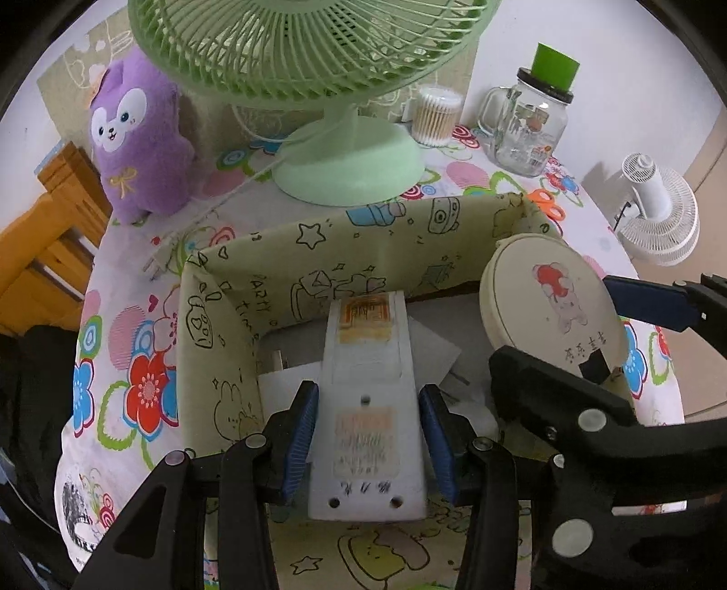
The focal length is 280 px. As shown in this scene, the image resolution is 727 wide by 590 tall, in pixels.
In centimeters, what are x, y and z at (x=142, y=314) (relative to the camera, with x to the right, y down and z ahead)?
(-21.2, -0.2, 20.2)

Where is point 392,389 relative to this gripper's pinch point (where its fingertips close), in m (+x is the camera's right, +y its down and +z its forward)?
(0.011, -0.005, -0.018)

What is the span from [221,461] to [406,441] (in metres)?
0.06

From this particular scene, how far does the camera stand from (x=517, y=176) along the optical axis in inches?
11.54

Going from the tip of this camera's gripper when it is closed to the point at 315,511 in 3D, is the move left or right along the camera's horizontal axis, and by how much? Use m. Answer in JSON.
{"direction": "left", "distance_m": 0.017}

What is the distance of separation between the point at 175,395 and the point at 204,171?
0.28 metres

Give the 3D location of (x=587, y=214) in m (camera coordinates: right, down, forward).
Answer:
(0.307, -0.142, 0.277)

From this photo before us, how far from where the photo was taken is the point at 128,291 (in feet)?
0.69

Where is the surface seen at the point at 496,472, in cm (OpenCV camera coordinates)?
(3.5, 4.2, 6.1)

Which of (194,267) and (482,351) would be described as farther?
(482,351)

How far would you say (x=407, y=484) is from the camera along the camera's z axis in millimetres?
83

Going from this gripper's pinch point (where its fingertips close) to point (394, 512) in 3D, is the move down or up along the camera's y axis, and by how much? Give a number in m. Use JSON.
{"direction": "down", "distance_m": 0.031}

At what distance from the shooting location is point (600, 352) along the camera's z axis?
8.4cm

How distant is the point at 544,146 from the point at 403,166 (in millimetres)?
182

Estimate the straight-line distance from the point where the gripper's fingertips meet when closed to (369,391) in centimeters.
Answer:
1.8

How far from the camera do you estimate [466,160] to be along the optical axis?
0.30 metres

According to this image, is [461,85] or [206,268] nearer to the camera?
[206,268]

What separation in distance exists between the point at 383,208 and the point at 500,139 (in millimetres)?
278

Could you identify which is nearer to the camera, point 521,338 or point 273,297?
point 521,338

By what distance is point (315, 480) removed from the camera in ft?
0.29

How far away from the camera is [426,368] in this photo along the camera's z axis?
157 millimetres

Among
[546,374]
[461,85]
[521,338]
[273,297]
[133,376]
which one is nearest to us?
[546,374]

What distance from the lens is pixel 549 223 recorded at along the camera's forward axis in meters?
0.13

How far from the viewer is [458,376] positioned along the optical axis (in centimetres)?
18.0

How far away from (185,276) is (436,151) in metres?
0.32

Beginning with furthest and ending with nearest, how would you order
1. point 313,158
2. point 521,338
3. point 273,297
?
point 313,158, point 273,297, point 521,338

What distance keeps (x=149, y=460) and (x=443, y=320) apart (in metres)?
0.26
